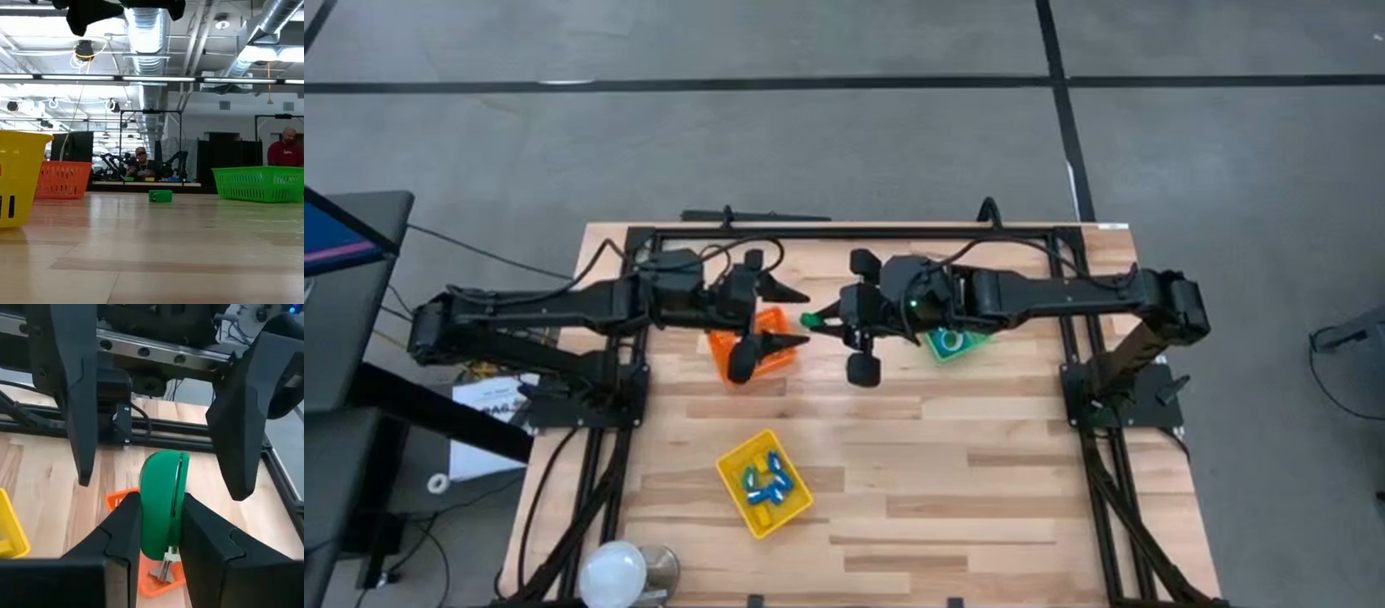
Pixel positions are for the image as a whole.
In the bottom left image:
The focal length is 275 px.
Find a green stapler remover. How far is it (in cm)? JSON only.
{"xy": [162, 505], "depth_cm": 9.5}
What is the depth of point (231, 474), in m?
0.12
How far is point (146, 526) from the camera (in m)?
0.10
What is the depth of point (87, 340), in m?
0.12
